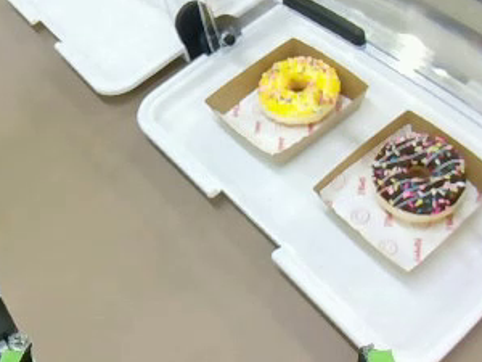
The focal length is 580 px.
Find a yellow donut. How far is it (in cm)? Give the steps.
Position in the image: (299, 90)
Edges: (259, 90), (339, 90)
Apparent span = 339 - 259 = 80 px
Physical span ≈ 9.1 cm
Distance from the camera = focal length × physical span / apparent span = 580 × 9.1 / 80 = 66.0 cm
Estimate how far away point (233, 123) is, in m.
0.66
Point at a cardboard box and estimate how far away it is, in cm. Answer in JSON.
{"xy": [230, 100], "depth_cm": 67.7}
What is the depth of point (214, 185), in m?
0.61
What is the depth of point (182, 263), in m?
0.60
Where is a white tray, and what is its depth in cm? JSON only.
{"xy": [416, 312], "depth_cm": 47.8}
